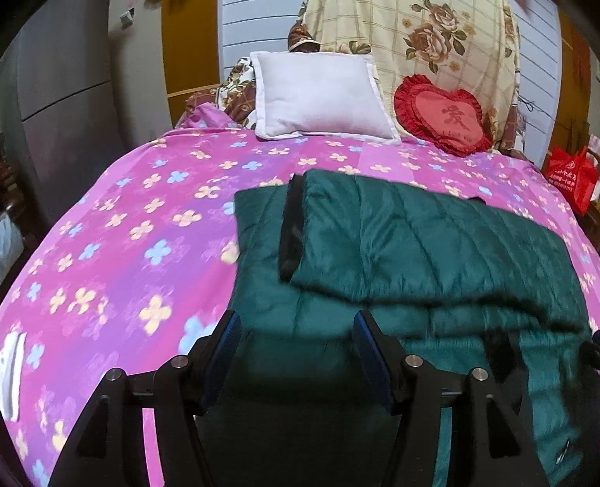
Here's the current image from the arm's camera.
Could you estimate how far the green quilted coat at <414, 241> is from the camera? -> Its depth is about 0.159 metres.
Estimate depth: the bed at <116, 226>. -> Roughly 0.295 metres from the viewpoint.
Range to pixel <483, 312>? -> It's about 0.135 metres away.
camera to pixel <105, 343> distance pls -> I'd say 0.157 metres.
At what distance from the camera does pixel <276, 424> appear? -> The depth is 0.105 metres.
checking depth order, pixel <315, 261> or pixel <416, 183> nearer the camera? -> Pixel <315, 261> sits closer.
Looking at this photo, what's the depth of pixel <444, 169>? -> Roughly 0.475 metres from the viewpoint.
